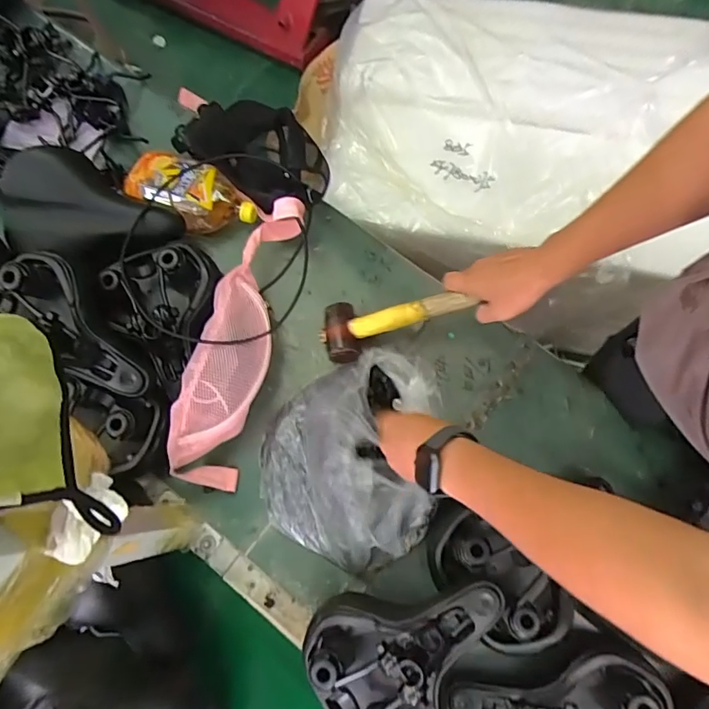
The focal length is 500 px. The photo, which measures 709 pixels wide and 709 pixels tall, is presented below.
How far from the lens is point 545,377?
2.372 feet

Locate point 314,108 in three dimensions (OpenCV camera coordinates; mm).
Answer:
(-117, -713, 1441)

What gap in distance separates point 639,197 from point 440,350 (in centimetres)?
34.8

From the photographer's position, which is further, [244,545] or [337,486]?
[244,545]

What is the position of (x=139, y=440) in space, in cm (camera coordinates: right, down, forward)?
(-29.9, 12.0, 69.1)

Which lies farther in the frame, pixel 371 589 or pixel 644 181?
pixel 371 589

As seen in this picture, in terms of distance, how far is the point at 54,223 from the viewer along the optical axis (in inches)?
29.29

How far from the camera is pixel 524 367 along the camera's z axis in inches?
28.75

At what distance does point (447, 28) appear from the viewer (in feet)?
3.332

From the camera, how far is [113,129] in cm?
88.6

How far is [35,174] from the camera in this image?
2.375 ft

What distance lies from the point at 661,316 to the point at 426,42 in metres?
0.774

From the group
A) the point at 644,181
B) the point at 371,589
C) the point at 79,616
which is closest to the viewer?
the point at 644,181

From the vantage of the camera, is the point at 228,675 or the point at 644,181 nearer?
the point at 644,181

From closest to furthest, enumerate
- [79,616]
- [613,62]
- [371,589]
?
[79,616]
[371,589]
[613,62]

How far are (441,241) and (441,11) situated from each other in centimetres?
48.0

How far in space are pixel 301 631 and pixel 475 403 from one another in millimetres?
387

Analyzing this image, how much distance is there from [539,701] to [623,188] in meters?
0.569

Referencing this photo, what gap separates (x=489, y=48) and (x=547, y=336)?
2.322ft

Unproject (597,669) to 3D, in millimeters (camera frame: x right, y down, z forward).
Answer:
(279, 362, 572)

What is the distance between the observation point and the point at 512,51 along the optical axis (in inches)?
39.09

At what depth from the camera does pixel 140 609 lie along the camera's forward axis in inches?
23.08

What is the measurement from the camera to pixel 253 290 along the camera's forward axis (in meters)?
0.724
